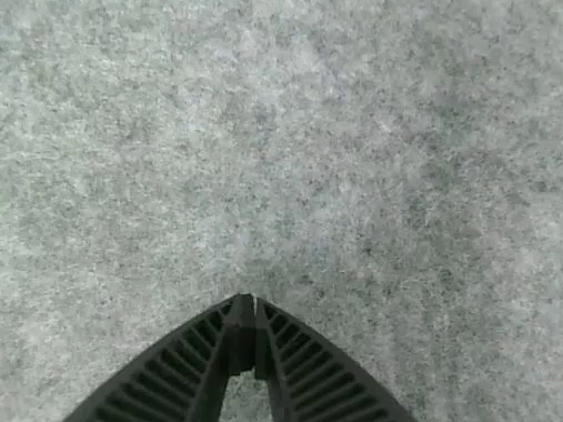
The spot at <496, 169> has a depth from the camera of 0.15 metres.
The camera sees the spot at <269, 156> at a depth of 0.15 metres.
The distance between the lens and the spot at <324, 56> is 0.15 metres.
The distance from the camera to the spot at <426, 335> is 0.14 metres.
The z-distance from the camera to the spot at <120, 80> is 0.15 metres.
Looking through the camera, the spot at <50, 377> is about 0.14 metres away.
The image puts the spot at <56, 42> at a depth of 0.15 metres.
